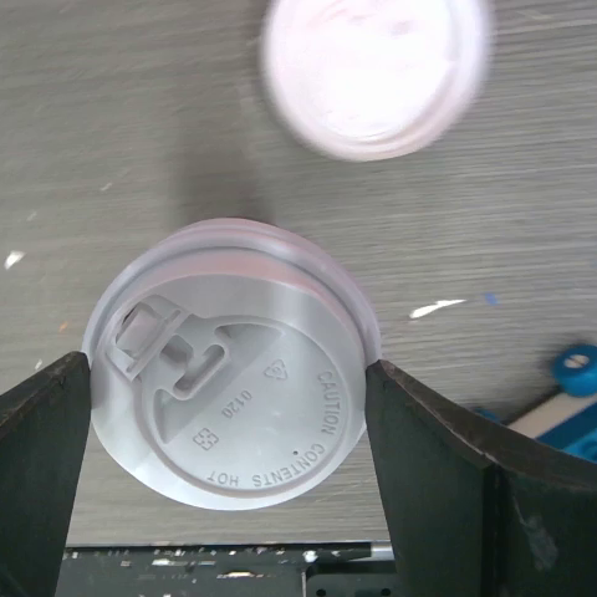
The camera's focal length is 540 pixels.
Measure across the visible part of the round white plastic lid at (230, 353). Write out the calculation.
Real size ~ 8.7 cm
Opposite edges: (197, 505), (259, 223)
Size in the image = sqrt((259 - 197)**2 + (505 - 223)**2) = 289 px
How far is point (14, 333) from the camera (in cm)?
31.2
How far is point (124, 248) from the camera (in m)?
0.294
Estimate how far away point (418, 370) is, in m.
0.303
